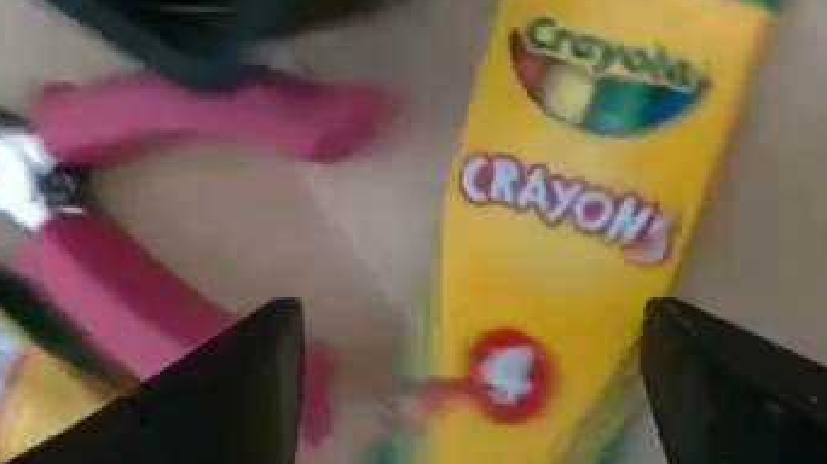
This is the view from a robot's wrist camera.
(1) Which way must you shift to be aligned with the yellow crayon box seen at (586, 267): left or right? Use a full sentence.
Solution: The yellow crayon box seen at (586, 267) is positioned to the gripper's right.
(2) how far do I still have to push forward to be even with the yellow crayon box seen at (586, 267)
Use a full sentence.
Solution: The axial distance from the jaws to the yellow crayon box seen at (586, 267) is 1.4cm.
